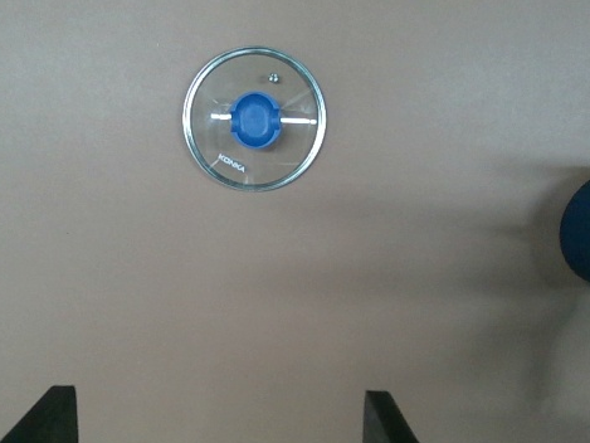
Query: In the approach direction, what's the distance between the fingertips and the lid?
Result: 39.6 centimeters
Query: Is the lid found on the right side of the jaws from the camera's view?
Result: yes
